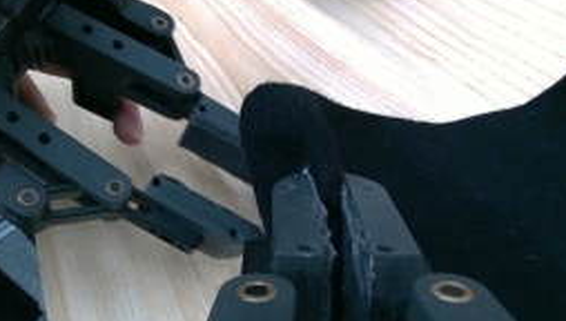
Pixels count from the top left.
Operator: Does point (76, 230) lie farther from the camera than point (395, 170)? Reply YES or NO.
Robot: YES
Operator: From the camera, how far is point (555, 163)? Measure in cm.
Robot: 13.4 cm
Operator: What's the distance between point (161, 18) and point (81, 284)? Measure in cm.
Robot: 10.9 cm
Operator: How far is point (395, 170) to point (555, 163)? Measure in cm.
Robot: 4.6 cm
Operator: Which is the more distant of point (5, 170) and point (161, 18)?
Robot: point (161, 18)
